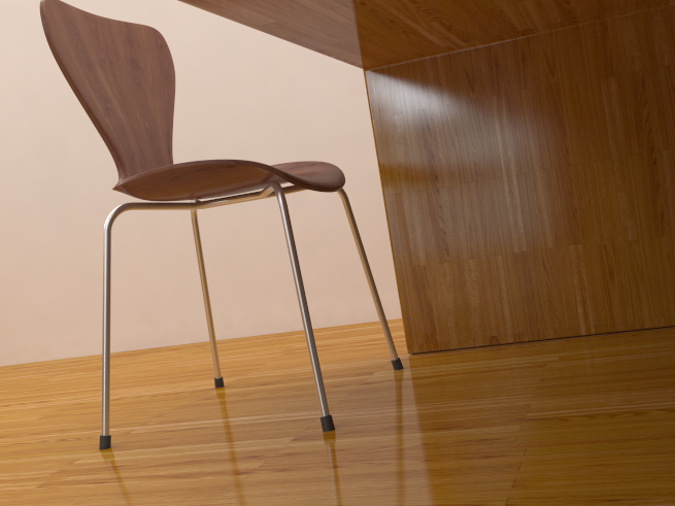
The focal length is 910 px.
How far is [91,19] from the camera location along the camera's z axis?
59.3 inches

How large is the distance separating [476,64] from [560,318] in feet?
1.62

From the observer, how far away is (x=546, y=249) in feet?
5.52

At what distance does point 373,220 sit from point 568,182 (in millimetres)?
789

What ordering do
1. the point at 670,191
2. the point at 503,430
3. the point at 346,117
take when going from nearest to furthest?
the point at 503,430, the point at 670,191, the point at 346,117

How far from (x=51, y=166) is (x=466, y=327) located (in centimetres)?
147

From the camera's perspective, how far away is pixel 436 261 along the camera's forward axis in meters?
1.75

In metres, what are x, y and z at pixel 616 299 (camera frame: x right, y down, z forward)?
(0.50, 0.08, 1.65)

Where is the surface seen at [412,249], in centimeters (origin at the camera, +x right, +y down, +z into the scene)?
(14, -1, 176)

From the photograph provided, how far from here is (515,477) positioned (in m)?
0.93

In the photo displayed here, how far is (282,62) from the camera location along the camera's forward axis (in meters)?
2.42

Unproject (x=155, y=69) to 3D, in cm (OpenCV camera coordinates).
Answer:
(-33, -33, 166)

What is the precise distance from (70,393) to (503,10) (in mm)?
1227

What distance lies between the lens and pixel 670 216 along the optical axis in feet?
5.30

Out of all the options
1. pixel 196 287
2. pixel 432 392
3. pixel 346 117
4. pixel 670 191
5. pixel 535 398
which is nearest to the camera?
pixel 535 398

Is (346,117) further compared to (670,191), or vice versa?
(346,117)

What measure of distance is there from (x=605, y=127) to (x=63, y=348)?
1750mm

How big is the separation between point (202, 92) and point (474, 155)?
1.04 metres

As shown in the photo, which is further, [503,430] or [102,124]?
[102,124]

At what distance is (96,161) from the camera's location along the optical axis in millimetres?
2613

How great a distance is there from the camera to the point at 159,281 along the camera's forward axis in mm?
2585

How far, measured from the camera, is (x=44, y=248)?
269 cm

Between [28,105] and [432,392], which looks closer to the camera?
[432,392]
